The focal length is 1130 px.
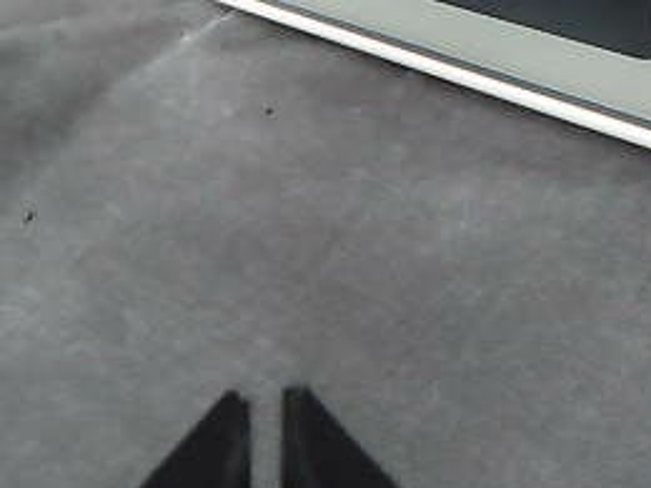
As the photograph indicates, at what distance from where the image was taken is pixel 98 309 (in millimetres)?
472

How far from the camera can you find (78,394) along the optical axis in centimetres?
45.0

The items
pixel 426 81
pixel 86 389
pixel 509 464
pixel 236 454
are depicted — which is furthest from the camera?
pixel 426 81

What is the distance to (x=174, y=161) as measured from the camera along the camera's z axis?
1.677ft

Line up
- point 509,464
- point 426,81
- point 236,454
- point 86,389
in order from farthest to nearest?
point 426,81 → point 86,389 → point 509,464 → point 236,454

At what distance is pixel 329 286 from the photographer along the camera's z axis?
44.8 cm

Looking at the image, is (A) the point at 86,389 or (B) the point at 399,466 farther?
(A) the point at 86,389

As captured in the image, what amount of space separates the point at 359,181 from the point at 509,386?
4.55 inches

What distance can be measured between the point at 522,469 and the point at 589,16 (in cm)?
15.3

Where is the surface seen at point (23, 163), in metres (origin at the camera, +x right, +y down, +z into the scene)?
(-0.146, -0.039, 0.537)

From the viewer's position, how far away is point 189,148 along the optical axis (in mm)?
513

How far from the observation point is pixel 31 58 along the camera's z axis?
1.912ft

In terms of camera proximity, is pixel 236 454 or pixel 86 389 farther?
pixel 86 389

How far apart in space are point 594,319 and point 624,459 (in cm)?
5.3

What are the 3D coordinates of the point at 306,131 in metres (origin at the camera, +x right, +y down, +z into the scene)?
(-0.008, -0.050, 0.500)

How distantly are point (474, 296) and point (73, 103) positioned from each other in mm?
238

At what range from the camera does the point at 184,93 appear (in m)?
0.536

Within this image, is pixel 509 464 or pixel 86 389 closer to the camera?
pixel 509 464

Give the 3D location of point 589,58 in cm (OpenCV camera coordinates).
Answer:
(9.3, -6.6, 40.0)

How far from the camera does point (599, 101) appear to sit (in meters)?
0.417

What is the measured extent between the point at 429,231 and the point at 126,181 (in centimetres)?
14.7

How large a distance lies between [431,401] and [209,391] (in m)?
0.086

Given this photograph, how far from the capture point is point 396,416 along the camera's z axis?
0.408 metres
